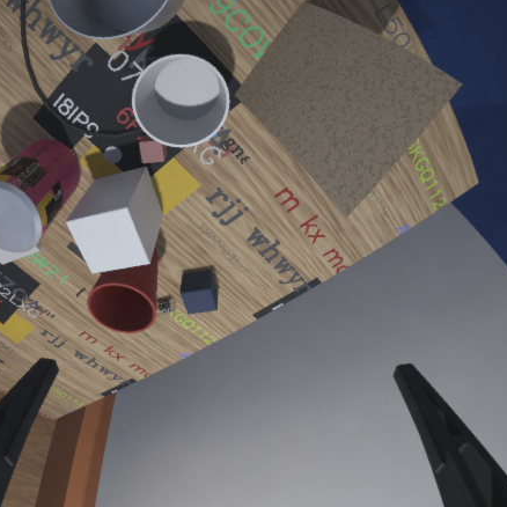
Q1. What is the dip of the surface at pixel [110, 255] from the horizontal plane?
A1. 0°

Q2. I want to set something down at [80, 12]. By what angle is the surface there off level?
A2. 89°

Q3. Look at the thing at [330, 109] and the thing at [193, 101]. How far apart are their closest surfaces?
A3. 0.013 m

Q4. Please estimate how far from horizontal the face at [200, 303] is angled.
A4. 0°

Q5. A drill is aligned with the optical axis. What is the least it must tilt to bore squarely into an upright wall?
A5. 53°

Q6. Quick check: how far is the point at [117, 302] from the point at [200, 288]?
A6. 0.098 m

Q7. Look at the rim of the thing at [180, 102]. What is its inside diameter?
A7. 0.073 m

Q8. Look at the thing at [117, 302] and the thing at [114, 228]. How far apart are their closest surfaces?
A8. 0.011 m

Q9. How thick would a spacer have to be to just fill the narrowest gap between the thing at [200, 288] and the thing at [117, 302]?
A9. 0.030 m

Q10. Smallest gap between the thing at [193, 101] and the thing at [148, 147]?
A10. 0.014 m

